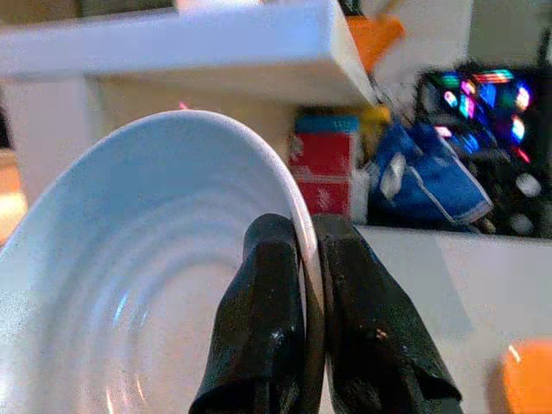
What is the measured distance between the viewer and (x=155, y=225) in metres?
0.16

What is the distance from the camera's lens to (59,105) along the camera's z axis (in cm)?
29.8

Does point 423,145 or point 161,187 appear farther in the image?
point 423,145

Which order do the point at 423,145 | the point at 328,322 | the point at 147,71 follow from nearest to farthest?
the point at 328,322
the point at 147,71
the point at 423,145

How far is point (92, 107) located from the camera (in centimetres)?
29.4

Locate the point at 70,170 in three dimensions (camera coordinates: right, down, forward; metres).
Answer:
(-0.090, -0.014, 0.151)

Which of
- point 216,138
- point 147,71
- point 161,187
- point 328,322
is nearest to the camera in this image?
point 328,322

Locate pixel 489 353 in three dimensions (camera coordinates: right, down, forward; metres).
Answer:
(0.225, 0.160, 0.368)

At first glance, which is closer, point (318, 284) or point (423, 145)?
point (318, 284)

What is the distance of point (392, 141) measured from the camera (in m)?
0.88

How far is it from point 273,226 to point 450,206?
85.4 cm

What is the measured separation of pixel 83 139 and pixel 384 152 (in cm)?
73.8

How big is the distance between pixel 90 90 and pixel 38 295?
19.8 cm

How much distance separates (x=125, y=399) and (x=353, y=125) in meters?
0.78

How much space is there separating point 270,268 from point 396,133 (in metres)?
0.88

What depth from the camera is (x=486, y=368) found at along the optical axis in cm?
34.6

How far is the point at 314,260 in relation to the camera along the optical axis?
0.247 feet

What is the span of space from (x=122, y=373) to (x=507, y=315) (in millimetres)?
468

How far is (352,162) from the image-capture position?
825 millimetres

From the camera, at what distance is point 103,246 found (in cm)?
16.3

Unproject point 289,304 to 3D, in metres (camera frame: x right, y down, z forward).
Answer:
(0.002, 0.018, 0.063)

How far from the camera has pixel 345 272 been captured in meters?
0.07
